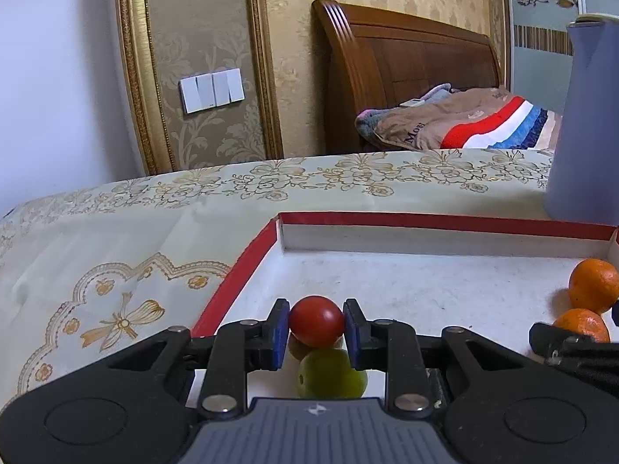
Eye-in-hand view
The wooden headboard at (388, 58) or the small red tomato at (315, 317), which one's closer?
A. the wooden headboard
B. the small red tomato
B
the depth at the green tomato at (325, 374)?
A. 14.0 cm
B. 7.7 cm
A
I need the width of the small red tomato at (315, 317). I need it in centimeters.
2.4 cm.
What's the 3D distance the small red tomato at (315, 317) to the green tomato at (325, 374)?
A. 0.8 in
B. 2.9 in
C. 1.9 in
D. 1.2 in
D
